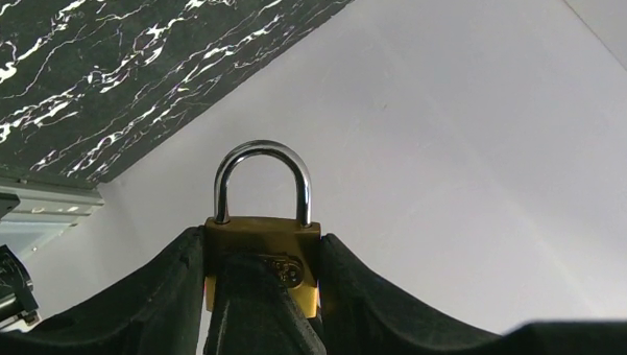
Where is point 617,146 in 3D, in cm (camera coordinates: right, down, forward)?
(42.3, -4.3, 67.4)

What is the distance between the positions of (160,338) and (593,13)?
78.1 cm

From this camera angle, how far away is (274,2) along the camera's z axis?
524mm

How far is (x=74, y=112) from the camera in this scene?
44.5 cm

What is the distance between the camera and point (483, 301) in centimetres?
65.5

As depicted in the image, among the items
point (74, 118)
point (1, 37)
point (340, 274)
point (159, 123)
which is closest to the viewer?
point (340, 274)

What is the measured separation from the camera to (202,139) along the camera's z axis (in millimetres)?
691

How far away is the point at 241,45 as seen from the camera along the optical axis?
1.853 ft

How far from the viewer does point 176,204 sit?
26.91 inches

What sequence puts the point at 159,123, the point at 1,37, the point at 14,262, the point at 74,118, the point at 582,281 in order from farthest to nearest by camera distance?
the point at 582,281 > the point at 159,123 > the point at 74,118 > the point at 14,262 > the point at 1,37

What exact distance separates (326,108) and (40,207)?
0.429 meters

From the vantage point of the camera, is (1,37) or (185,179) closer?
(1,37)

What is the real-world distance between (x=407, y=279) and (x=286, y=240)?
0.556m

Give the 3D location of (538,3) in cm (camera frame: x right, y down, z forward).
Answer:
(33.0, -25.6, 70.3)

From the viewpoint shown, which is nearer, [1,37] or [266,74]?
[1,37]

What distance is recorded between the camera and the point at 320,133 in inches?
27.13

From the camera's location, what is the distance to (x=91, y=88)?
428 mm

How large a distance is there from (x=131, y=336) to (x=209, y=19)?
1.485 ft

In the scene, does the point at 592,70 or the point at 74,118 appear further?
the point at 592,70

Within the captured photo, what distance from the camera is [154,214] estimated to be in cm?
68.4

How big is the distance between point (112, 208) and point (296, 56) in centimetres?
37.5

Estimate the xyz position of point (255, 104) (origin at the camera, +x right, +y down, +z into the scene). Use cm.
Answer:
(-9.2, -11.2, 69.6)

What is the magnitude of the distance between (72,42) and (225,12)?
17.0 centimetres
